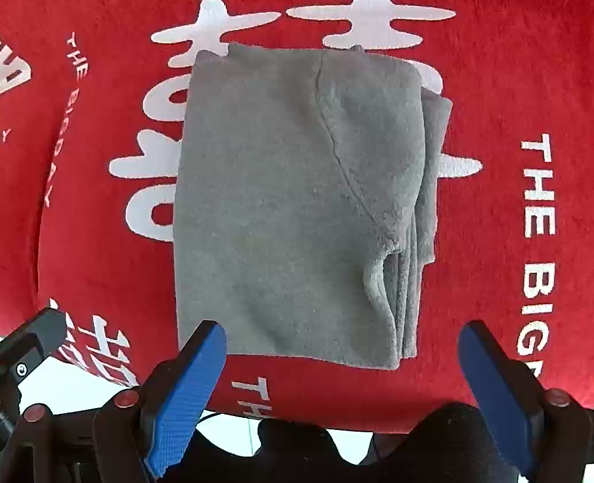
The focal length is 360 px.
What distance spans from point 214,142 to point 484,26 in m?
0.32

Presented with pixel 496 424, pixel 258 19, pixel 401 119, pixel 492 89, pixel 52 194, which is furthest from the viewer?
pixel 52 194

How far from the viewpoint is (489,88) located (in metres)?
0.29

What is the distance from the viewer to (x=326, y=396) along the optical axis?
12.74 inches

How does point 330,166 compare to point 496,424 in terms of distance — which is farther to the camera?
point 330,166

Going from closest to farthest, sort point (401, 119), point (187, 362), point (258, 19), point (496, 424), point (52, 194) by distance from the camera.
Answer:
point (496, 424) → point (187, 362) → point (401, 119) → point (258, 19) → point (52, 194)

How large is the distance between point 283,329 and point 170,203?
0.18 metres

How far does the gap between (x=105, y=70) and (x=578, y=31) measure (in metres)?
0.65

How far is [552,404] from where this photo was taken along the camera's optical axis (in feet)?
0.21

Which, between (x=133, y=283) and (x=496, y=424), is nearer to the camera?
(x=496, y=424)

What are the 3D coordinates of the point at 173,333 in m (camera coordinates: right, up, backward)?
(-0.134, -0.098, -0.356)

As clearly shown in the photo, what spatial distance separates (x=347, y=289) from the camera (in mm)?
259

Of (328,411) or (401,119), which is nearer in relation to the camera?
(401,119)

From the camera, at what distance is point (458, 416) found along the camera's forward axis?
278 millimetres

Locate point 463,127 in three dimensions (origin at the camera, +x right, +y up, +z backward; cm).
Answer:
(15.3, 10.7, -29.2)

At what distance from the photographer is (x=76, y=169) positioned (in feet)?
1.36

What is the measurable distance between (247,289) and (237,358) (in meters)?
0.10

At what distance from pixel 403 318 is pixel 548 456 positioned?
215 millimetres

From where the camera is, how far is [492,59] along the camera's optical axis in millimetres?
293

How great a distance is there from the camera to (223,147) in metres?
0.28

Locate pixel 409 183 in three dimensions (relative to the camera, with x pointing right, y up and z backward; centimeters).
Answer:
(8.1, 4.2, -24.5)

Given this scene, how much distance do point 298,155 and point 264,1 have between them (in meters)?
0.25

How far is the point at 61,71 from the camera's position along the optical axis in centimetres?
46.4
